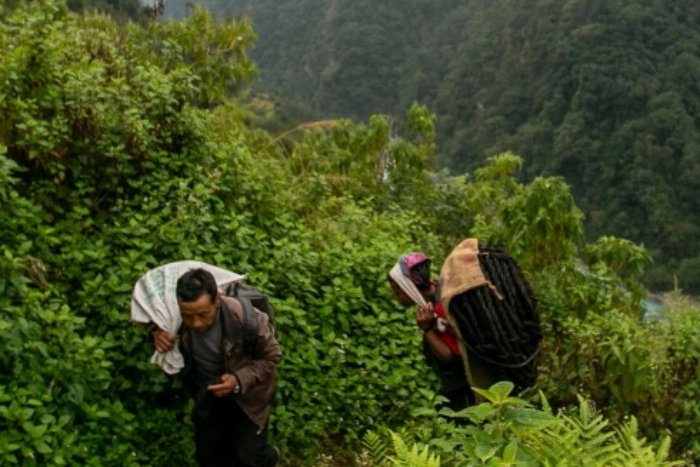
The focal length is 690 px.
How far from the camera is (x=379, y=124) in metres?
8.21

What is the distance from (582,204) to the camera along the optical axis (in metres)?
60.4

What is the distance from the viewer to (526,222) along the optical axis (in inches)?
247

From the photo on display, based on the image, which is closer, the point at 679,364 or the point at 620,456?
the point at 620,456

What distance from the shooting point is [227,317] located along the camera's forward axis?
4.05 metres

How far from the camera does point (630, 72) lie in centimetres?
6761

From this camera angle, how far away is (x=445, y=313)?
4159 millimetres

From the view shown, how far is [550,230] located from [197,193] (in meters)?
3.16

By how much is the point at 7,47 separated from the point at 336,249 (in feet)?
9.46

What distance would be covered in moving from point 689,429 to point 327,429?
2696 millimetres

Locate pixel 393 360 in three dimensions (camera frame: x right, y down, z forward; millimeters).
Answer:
(346, 832, 5012)

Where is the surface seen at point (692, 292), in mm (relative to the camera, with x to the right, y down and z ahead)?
(28423, 4733, 55177)

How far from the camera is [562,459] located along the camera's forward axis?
261 cm

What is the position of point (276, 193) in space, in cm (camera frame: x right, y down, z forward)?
(-55, -36, 571)

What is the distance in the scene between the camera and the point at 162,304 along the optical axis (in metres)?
4.06

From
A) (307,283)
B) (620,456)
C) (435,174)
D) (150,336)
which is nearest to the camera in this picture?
(620,456)

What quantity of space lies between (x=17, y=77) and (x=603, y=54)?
73.4 meters

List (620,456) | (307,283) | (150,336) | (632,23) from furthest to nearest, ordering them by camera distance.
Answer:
(632,23) → (307,283) → (150,336) → (620,456)

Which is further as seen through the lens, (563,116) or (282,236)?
(563,116)

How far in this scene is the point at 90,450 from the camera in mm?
4232

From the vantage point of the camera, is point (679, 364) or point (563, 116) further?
point (563, 116)

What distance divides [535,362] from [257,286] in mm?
1902

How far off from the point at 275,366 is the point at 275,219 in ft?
5.35
